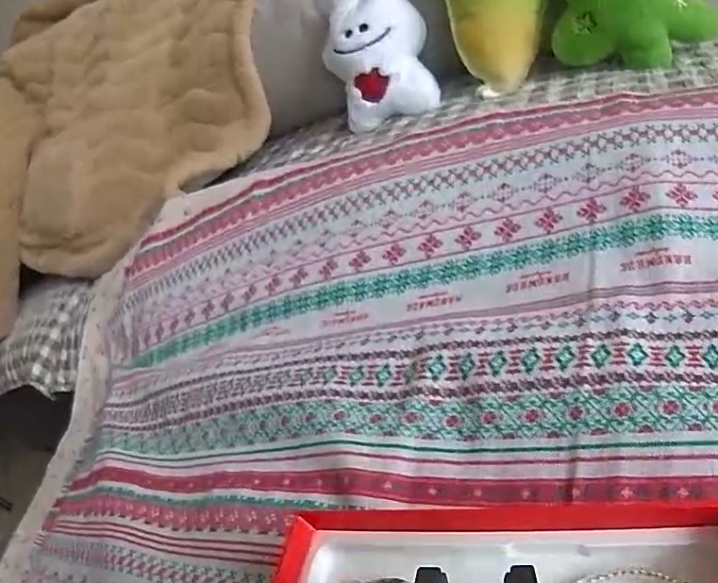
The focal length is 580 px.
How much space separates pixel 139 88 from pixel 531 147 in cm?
72.5

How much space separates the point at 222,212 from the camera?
61.7cm

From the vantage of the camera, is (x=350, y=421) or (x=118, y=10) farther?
(x=118, y=10)

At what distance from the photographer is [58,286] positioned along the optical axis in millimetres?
1057

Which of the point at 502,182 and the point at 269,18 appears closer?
the point at 502,182

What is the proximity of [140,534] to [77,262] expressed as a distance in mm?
750

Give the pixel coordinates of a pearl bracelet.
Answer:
(633, 580)

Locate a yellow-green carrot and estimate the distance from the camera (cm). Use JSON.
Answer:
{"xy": [492, 5], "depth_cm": 54.1}

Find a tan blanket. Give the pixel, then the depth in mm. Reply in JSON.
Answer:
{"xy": [109, 104], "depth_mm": 914}

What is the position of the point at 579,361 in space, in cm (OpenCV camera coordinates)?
(11.0, 3.3, 27.5)

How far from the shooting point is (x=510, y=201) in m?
0.401

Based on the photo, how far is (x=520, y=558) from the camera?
19.2 cm

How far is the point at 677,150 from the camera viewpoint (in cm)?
34.0

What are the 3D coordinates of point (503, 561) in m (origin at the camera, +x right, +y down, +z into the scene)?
(0.052, 0.100, 0.193)

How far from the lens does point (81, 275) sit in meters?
0.989

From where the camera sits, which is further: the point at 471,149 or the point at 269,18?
the point at 269,18

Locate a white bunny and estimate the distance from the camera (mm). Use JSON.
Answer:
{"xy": [378, 47], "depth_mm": 621}

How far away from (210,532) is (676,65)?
1.887 feet

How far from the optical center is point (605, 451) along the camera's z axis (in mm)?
239

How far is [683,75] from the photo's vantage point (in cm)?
44.9

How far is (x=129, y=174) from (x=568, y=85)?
67.6 cm
